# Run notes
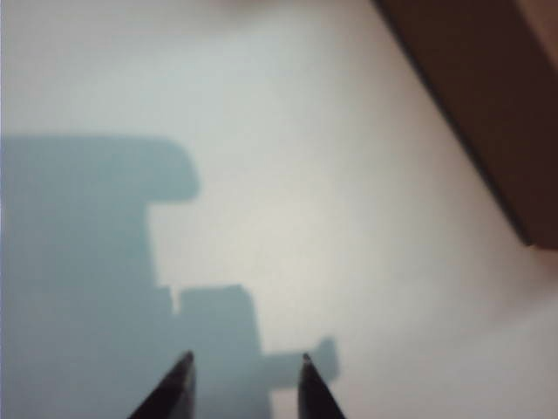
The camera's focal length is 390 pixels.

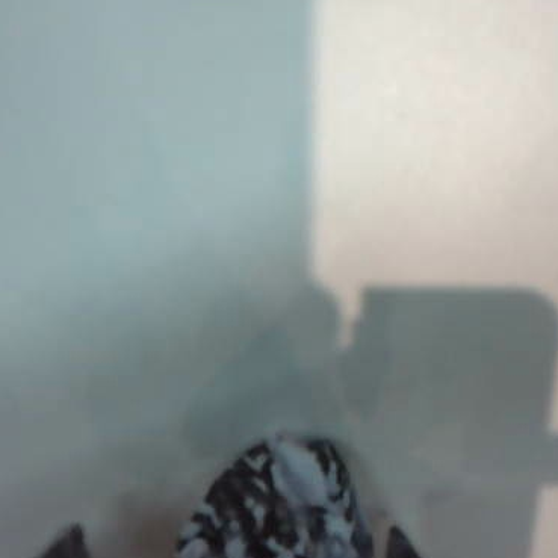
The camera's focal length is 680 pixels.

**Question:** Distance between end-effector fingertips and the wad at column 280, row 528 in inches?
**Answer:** 0.4 inches.

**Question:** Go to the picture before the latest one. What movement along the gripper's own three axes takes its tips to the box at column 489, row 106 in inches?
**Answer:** 3.7 inches right, then 1.5 inches up, then 4.0 inches forward.

